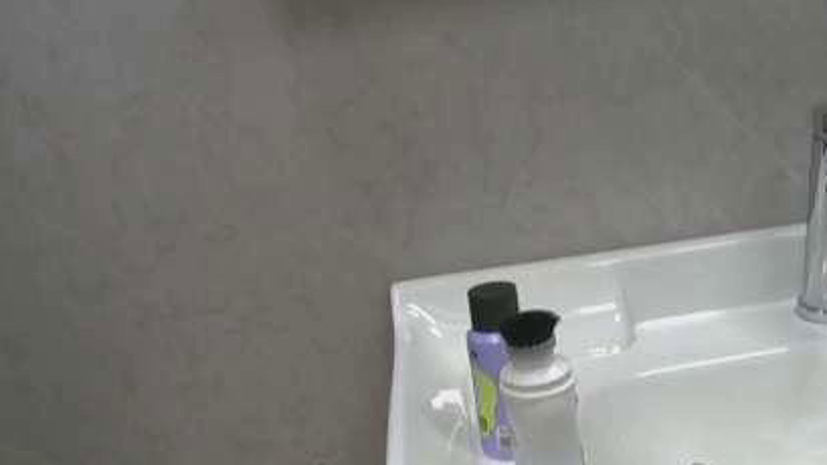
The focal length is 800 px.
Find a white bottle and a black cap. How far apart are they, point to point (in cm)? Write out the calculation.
White bottle: at (536, 381), depth ≈ 40.3 cm
Black cap: at (532, 328), depth ≈ 40.6 cm
Gap across the image ≈ 2.7 cm
Depth gap = 40.6 - 40.3 = 0.3 cm
Distance = √(gap across the image² + depth gap²) = √(2.7² + 0.3²) = 2.7 cm
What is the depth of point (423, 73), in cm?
69.7
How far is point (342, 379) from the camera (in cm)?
78.7
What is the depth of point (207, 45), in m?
0.678
